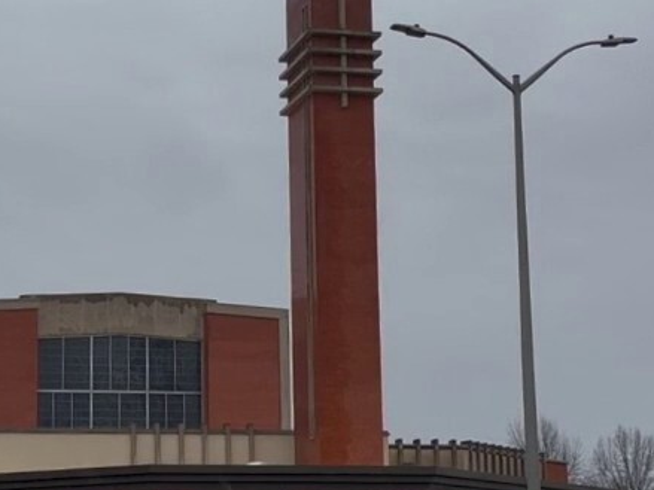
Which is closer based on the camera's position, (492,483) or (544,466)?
(492,483)

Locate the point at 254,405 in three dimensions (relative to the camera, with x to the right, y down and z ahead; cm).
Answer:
(-226, 498, 5029)

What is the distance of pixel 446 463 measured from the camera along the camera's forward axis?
50.9m

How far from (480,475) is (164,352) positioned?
14108mm

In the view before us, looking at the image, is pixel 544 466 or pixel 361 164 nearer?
pixel 361 164

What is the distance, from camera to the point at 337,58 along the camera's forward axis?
147ft

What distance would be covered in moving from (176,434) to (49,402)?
6348 millimetres

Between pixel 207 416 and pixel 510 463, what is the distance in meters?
10.1

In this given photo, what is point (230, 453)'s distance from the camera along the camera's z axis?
44226 millimetres

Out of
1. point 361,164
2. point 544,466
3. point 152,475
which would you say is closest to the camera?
point 152,475

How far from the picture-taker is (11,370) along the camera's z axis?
48.1m

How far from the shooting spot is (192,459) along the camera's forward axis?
44508mm

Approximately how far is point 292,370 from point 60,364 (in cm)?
726

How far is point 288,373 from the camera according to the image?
51.4 meters

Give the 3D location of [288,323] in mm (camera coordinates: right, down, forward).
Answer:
(-1248, 2523, 52007)

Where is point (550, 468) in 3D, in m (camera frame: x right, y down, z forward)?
(7.35, 7.40, 54.60)

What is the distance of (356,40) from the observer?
45.2 metres

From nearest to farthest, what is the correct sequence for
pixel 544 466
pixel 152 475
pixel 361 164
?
1. pixel 152 475
2. pixel 361 164
3. pixel 544 466

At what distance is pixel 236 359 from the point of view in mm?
50413

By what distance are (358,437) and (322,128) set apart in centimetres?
829

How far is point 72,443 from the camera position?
142 feet

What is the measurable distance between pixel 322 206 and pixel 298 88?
392 centimetres
